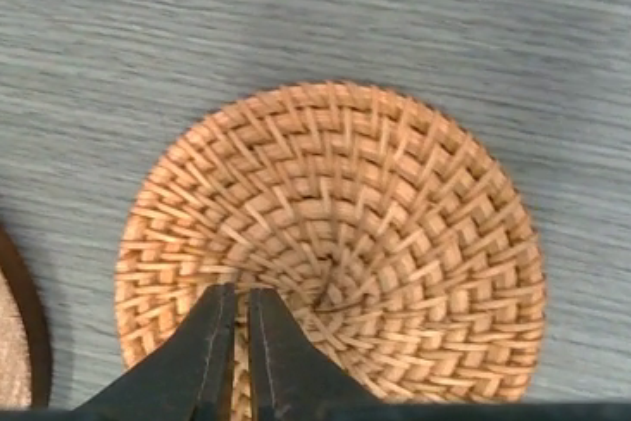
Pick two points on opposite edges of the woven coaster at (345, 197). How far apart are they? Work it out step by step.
Actual size ≈ 9.0 cm
Opposite edges: (133, 210), (540, 264)
Apparent size = √((540 - 133)² + (264 - 210)²) = 411 px
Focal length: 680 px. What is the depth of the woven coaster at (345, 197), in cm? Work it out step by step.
Distance from the camera = focal length · actual size / apparent size = 680 · 9.0 / 411 = 14.9 cm
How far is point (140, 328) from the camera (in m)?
0.16
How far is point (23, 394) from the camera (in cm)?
16.1
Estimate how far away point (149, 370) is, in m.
0.10
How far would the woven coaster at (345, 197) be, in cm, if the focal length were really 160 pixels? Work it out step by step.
Distance from the camera = focal length · actual size / apparent size = 160 · 9.0 / 411 = 3.5 cm
